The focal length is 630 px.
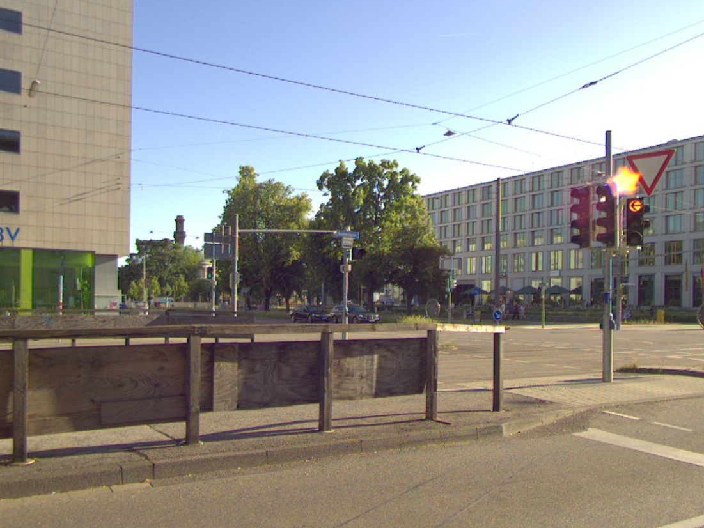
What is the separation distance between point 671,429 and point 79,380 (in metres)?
6.50

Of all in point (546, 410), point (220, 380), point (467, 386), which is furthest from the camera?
point (467, 386)

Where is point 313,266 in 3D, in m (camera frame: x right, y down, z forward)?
(-4.50, 0.27, 72.79)

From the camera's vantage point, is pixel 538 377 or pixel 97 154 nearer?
pixel 538 377

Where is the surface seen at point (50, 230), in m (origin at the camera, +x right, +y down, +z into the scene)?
(-17.69, -1.90, 36.25)

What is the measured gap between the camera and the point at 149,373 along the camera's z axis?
5488mm

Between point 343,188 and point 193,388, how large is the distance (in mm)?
61258

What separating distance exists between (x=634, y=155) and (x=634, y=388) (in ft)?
12.9

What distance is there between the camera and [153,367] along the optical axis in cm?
550

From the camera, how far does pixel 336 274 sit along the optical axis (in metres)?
72.2

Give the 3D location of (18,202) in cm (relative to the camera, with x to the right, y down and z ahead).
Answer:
(-1915, -335, 3536)

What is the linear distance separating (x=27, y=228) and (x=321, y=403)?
33.4m

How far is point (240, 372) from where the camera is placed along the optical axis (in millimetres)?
6012

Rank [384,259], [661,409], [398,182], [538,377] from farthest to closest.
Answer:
[398,182] > [384,259] > [538,377] > [661,409]

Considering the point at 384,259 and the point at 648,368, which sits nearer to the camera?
the point at 648,368

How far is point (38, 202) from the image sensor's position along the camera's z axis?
3595 centimetres

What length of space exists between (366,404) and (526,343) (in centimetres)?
1405

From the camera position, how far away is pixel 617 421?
778 cm

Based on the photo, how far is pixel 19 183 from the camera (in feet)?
116

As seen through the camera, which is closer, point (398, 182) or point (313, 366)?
point (313, 366)

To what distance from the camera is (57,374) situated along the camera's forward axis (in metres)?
5.09

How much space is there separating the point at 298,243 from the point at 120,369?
70823 mm

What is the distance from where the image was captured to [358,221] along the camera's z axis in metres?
66.1
